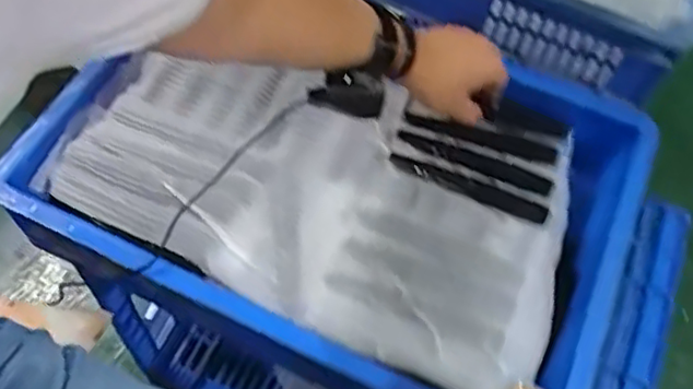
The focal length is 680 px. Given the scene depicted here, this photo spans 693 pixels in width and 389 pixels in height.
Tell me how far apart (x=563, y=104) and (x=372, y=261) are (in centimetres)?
30.8

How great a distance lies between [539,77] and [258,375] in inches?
26.16

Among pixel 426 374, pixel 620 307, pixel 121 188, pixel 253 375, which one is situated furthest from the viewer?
pixel 253 375

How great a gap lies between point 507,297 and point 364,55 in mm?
281

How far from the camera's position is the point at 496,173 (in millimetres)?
741

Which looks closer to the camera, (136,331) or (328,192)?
(328,192)

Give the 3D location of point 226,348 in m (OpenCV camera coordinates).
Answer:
(-0.201, 0.258, 1.152)

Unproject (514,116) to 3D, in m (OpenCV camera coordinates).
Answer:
(0.187, -0.087, 0.765)

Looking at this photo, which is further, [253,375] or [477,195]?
[253,375]

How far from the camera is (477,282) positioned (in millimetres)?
688

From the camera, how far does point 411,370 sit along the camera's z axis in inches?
25.05

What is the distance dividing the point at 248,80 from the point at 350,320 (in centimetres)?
29.2

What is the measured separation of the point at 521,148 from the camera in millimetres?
760

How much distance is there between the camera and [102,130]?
0.727m

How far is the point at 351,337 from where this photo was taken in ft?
2.178

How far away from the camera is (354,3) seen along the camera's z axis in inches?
22.52

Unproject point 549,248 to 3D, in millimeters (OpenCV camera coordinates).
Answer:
(205, 55, 692)

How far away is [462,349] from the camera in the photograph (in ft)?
2.117

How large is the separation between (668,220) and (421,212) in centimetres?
34.5

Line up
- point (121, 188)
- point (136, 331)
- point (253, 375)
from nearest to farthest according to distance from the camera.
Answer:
point (121, 188)
point (136, 331)
point (253, 375)

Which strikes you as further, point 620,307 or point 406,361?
point 620,307

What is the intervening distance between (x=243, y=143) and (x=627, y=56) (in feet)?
1.408

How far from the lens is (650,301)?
0.784 meters
